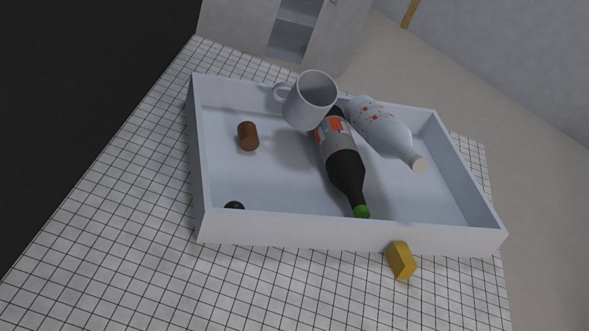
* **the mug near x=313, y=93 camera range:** 48 inches
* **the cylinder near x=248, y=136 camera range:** 44 inches
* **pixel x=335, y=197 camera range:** 45 inches
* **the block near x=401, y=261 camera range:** 40 inches
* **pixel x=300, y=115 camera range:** 45 inches
